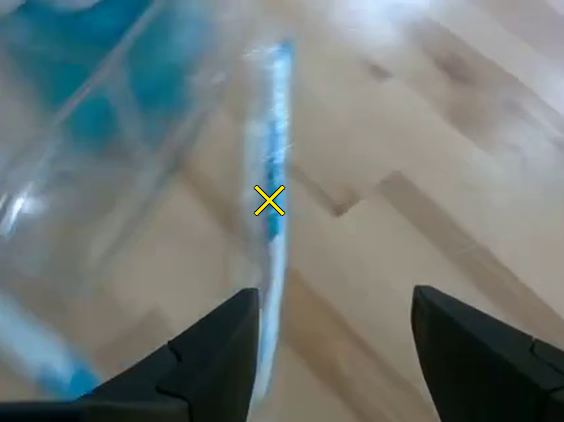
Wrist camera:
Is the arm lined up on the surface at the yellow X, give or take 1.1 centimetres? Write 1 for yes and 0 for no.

0

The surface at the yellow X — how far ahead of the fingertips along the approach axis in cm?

Approximately 10.1 centimetres

